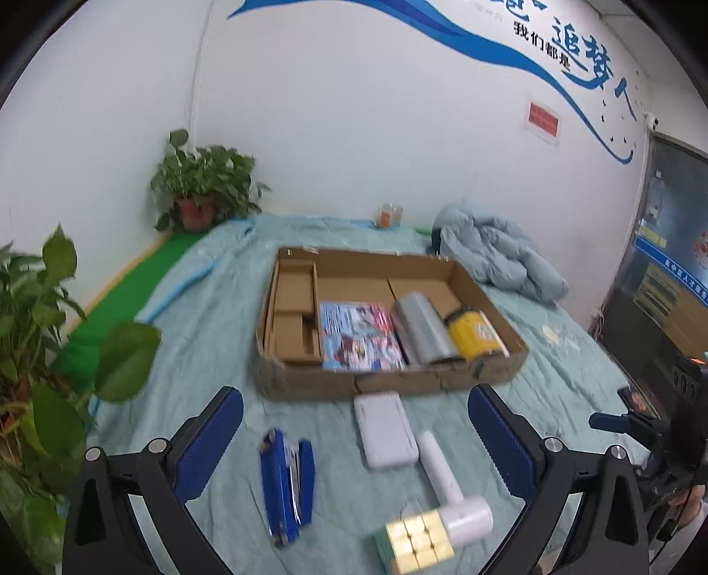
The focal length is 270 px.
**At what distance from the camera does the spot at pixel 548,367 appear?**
0.474 m

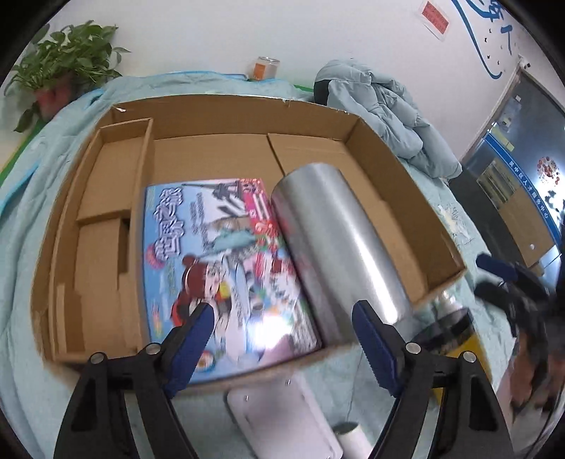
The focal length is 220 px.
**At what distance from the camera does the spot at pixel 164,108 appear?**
0.242 m

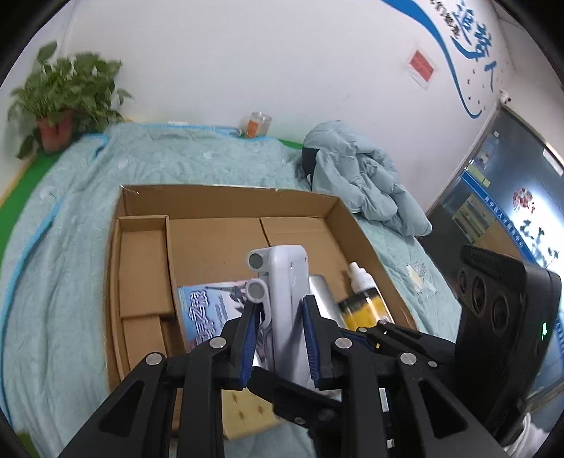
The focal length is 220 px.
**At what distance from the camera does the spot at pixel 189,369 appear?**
0.061 m

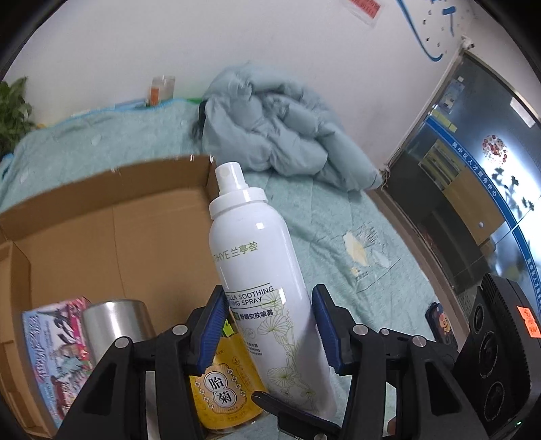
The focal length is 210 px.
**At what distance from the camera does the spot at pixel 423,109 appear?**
1.412 m

